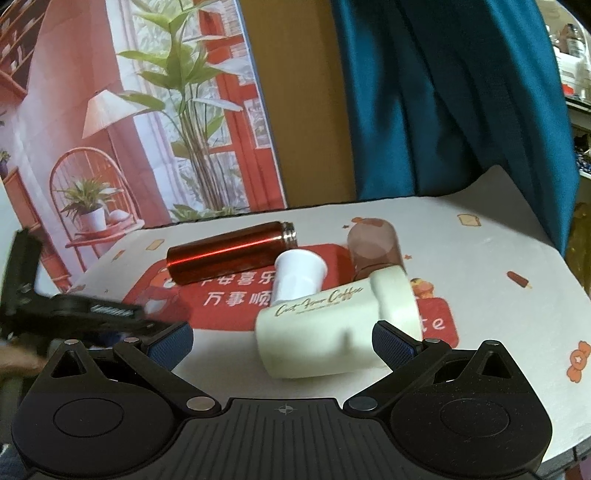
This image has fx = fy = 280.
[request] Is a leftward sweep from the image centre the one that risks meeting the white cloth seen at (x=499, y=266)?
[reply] no
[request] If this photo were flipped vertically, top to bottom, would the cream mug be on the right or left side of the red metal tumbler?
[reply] right
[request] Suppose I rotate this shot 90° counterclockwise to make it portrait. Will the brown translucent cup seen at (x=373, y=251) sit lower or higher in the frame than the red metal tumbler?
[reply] higher
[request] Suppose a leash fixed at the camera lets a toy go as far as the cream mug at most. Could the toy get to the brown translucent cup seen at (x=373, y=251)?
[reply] no
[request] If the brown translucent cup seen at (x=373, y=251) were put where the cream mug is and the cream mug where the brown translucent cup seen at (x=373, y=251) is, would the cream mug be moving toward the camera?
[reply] no
